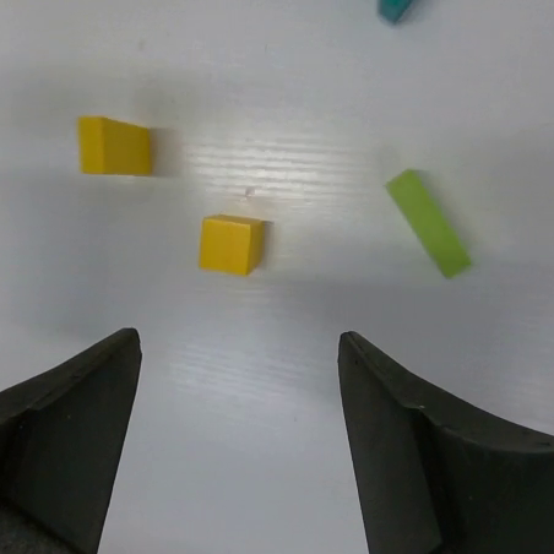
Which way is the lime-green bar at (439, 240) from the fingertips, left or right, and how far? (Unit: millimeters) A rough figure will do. right: 83
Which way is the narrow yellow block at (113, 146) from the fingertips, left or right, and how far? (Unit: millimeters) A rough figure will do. left: 59
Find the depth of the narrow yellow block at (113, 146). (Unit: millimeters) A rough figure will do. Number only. 215
